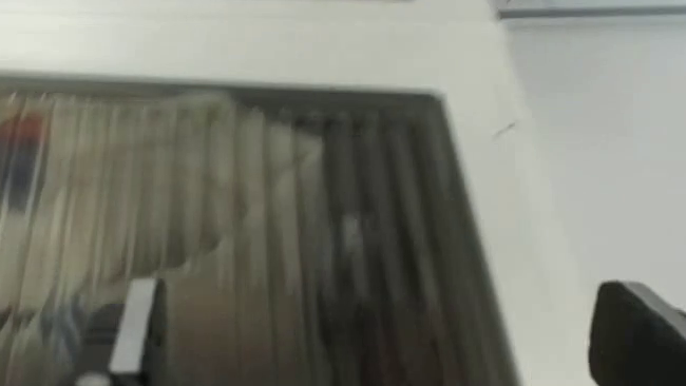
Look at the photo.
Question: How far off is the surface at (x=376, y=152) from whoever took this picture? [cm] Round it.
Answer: Roughly 31 centimeters from the viewpoint.

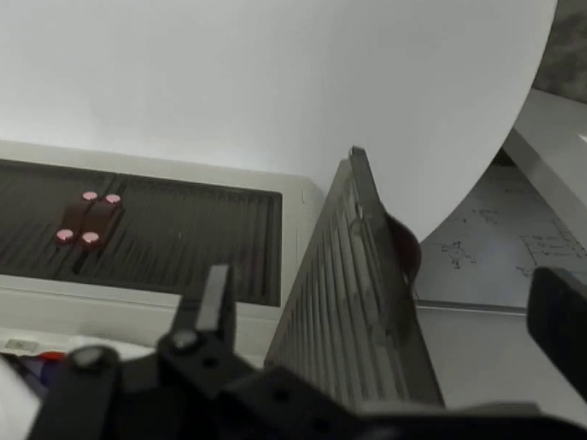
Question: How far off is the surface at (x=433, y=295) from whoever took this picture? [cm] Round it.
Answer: Roughly 97 centimeters from the viewpoint.

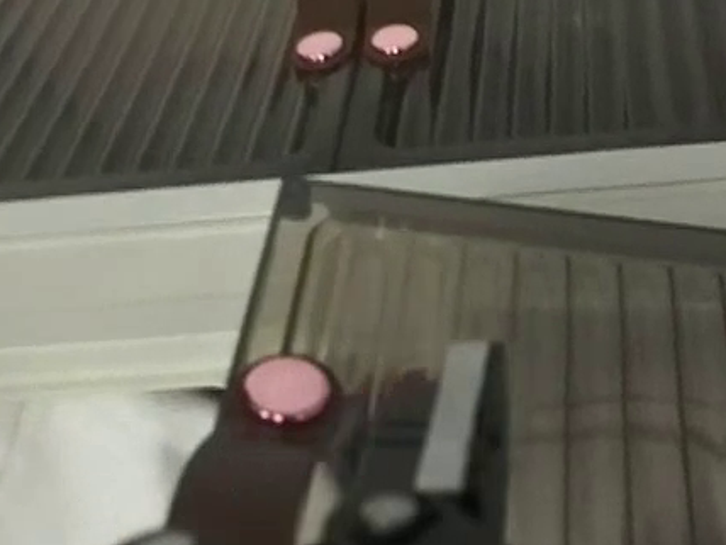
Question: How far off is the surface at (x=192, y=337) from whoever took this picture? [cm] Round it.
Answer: Roughly 34 centimeters from the viewpoint.

